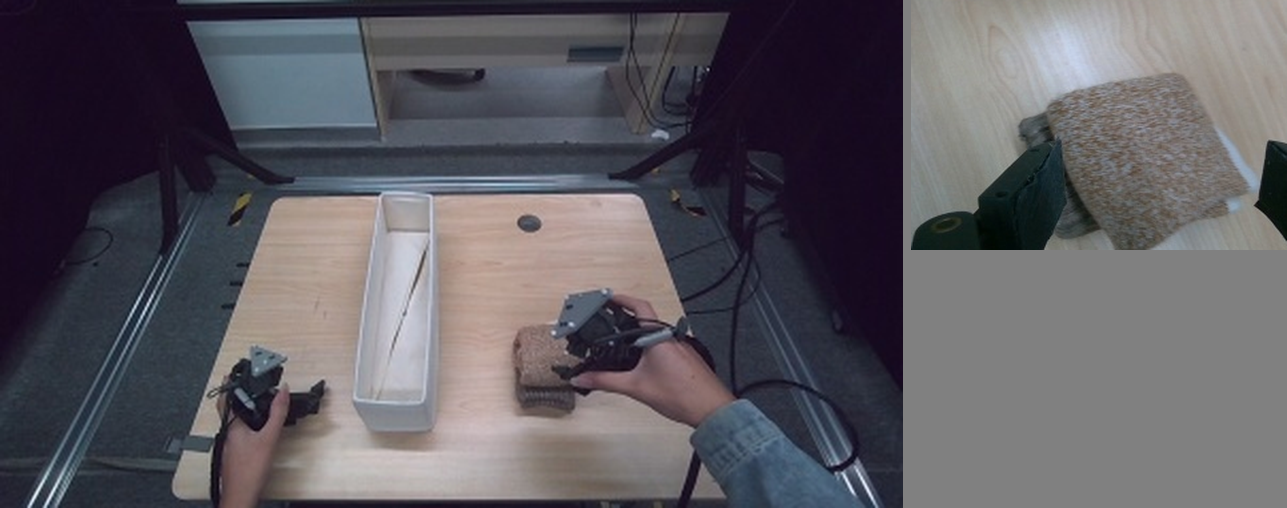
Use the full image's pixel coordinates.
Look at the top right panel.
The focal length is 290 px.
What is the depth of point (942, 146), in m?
0.199
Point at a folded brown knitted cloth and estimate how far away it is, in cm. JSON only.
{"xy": [1143, 160], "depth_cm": 16.0}
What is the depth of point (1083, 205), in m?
0.180
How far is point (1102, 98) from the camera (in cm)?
15.7
